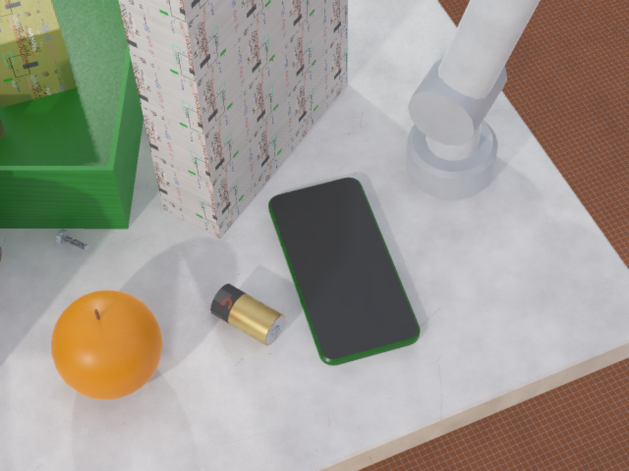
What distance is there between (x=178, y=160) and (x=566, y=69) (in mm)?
1308

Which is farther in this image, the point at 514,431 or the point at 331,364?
the point at 514,431

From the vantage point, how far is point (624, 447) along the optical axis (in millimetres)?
1662

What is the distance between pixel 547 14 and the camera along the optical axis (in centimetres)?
214.5

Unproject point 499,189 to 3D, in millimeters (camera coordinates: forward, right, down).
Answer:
(972, 149, -37)

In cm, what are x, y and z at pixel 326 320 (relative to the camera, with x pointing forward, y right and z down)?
(89.6, 0.9, 6.3)

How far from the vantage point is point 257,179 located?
961 mm

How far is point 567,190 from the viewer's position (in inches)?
38.19

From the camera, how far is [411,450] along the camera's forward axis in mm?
1668

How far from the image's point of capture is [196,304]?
917 mm

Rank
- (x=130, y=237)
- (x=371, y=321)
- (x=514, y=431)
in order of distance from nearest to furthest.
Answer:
(x=371, y=321) → (x=130, y=237) → (x=514, y=431)

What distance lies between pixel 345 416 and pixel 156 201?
0.244m

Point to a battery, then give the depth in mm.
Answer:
(248, 314), 882 mm

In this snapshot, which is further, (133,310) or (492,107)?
(492,107)

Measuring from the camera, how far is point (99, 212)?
37.08 inches

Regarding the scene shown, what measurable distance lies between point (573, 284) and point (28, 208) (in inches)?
16.62

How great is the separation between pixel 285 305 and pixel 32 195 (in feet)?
0.692

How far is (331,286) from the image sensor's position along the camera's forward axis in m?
0.914
